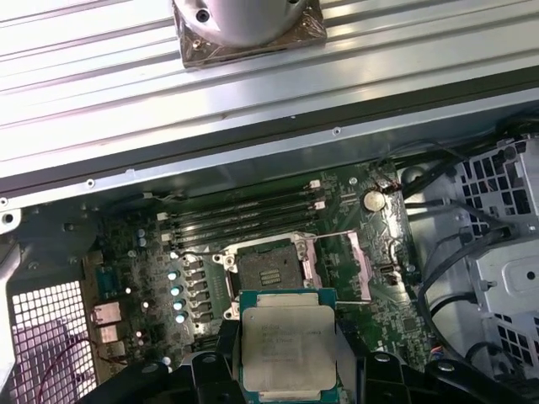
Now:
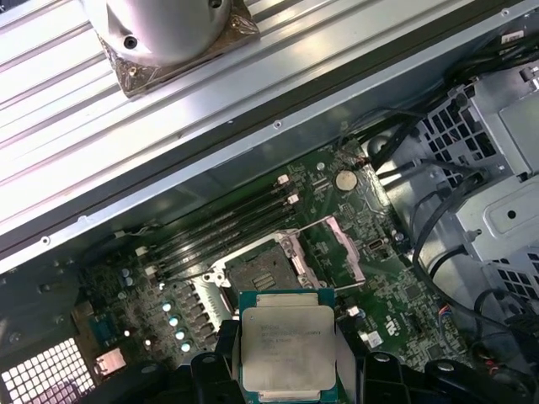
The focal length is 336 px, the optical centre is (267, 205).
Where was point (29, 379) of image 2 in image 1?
[34, 308]
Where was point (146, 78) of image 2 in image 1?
[207, 54]
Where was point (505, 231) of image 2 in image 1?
[521, 290]
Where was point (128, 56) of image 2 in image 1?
[196, 28]
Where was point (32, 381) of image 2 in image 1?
[36, 311]
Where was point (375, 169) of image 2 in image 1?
[404, 197]
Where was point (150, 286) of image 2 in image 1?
[161, 252]
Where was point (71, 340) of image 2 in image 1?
[76, 283]
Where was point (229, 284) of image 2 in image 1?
[236, 271]
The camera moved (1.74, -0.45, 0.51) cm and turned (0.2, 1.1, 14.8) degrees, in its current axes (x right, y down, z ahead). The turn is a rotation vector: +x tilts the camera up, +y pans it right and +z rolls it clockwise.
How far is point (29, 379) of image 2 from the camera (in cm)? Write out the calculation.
Same point in image 1: (34, 308)
Lens distortion: small
Corrected for the turn = (34, 308) rotated by (-0.2, -1.1, -14.8) degrees = (59, 368)
Disparity in x = 59 - 29 = 30 px
Pixels from centre = 59 - 267 = -208 px
Depth = (focal length * move right - pixels from centre * move ahead) / disparity = (336 * 1.74 - (-208) * 0.51) / 30 = (584.64 - (-106.08)) / 30 = 690.72 / 30 = 23.0 cm
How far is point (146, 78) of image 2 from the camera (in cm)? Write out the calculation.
Same point in image 1: (207, 54)
Lens distortion: small
Corrected for the turn = (207, 54) rotated by (-0.2, -1.1, -14.8) degrees = (164, 76)
Disparity in x = 164 - 146 = 18 px
Pixels from centre = 164 - 267 = -103 px
Depth = (focal length * move right - pixels from centre * move ahead) / disparity = (336 * 1.74 - (-103) * 0.51) / 18 = (584.64 - (-52.53)) / 18 = 637.17 / 18 = 35.4 cm
